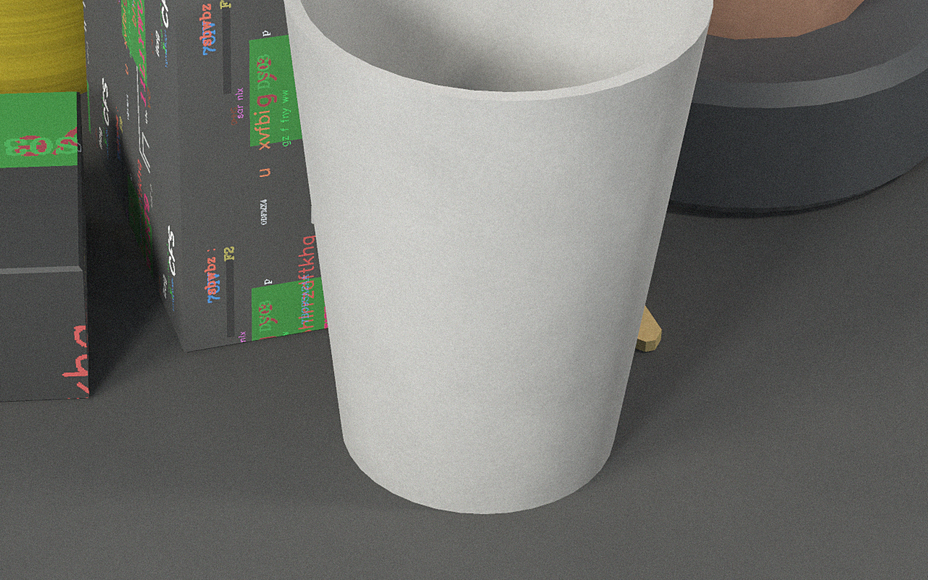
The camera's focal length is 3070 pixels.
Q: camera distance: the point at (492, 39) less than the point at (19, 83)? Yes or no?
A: yes
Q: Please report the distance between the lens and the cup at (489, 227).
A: 56.5 cm
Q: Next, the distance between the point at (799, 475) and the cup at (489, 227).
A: 10.4 cm
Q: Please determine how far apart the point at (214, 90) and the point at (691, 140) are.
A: 12.5 cm
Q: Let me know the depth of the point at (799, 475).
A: 63.0 cm
